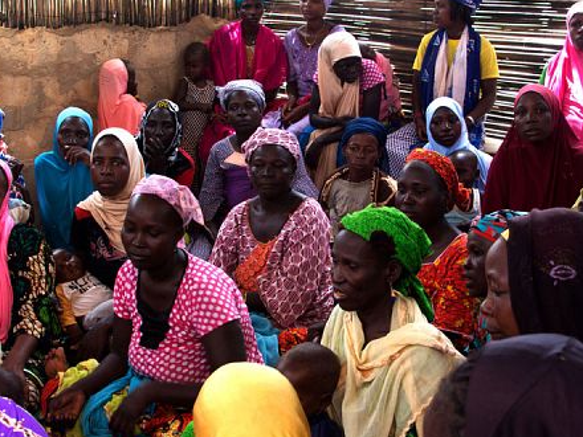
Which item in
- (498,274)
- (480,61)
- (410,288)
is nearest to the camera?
(498,274)

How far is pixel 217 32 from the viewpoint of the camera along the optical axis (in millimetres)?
7953

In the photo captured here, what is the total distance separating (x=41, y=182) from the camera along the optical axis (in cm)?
601

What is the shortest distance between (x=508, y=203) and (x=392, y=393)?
297cm

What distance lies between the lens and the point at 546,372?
1528 millimetres

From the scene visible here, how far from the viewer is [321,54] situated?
7.13 m

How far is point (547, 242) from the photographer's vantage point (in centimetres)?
252

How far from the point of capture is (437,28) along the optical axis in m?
7.30

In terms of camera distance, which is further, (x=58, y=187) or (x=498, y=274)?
(x=58, y=187)

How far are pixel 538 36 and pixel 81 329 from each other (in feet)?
14.5

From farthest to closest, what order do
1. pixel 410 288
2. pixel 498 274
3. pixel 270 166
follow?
pixel 270 166 → pixel 410 288 → pixel 498 274

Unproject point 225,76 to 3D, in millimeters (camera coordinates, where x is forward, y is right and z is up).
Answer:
(7927, -573, 1242)

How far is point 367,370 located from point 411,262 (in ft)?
1.38

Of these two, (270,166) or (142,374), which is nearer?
(142,374)

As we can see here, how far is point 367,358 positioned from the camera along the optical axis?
3.02 m

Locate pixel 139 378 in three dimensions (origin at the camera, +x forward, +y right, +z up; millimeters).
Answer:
(3857, -652, -686)

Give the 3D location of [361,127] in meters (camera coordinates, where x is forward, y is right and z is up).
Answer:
(5.89, 0.45, 0.59)

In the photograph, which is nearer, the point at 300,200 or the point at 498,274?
the point at 498,274

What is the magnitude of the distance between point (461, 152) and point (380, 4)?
8.88 feet

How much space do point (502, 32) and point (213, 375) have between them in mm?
5860

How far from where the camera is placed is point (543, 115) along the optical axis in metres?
5.37

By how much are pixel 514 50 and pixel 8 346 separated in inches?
190

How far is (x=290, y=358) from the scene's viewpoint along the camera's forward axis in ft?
9.14
